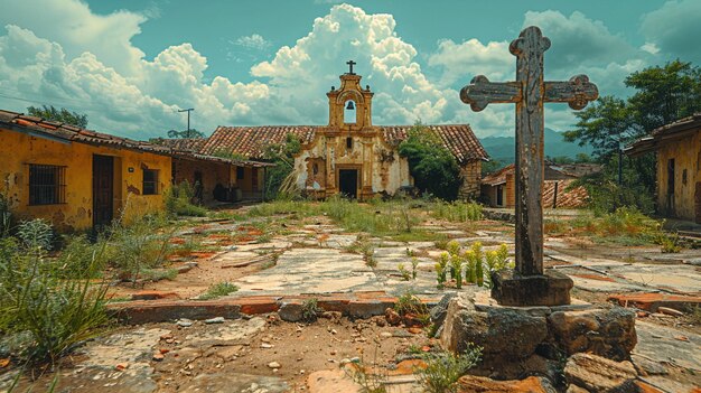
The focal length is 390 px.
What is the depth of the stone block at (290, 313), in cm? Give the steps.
Endpoints: (277, 312), (302, 312)
Real size ~ 22.3 cm
Size in the image = 302 - 277 = 25 px
Distance from the camera = focal length * real size / size in the image = 390 * 22.3 / 25 = 347.9 cm
